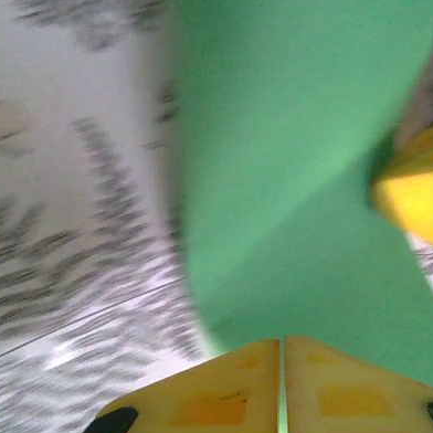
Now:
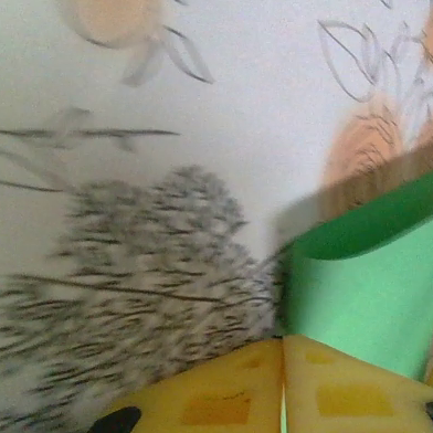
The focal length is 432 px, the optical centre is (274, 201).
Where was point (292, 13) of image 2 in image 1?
out of view
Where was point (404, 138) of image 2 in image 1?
out of view
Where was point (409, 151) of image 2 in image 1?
out of view
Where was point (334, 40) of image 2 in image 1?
out of view
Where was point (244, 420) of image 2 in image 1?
on the gripper
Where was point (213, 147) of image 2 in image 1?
out of view
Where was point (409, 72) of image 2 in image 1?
out of view
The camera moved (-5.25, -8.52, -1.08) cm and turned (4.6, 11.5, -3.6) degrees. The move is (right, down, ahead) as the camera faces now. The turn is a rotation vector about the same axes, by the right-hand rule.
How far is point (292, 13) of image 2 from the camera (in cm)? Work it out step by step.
In image 1: out of view, so can't triangulate
Depth by eye ≈ 8.1 cm
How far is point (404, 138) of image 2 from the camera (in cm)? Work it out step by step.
In image 1: out of view, so can't triangulate
Depth by eye ≈ 12.7 cm
